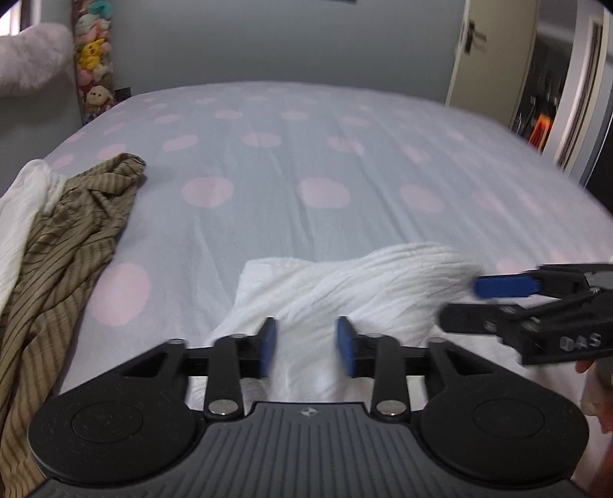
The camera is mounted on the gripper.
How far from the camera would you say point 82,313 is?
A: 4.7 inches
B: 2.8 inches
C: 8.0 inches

C: 8.0 inches

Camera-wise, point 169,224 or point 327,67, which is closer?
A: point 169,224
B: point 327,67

A: point 169,224

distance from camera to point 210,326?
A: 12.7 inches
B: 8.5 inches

B: 8.5 inches

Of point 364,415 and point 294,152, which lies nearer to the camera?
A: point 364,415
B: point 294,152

A: point 364,415

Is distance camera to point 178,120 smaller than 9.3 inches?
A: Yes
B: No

B: No

